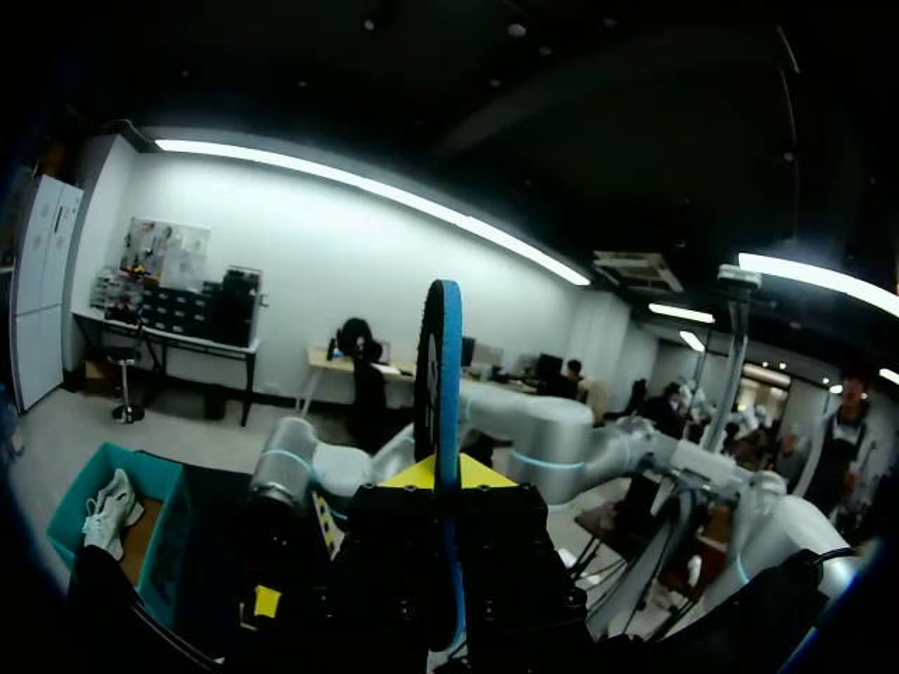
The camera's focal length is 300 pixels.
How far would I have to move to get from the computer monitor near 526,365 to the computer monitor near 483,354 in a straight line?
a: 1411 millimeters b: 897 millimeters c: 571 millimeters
b
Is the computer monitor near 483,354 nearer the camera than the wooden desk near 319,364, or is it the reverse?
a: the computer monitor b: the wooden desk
b
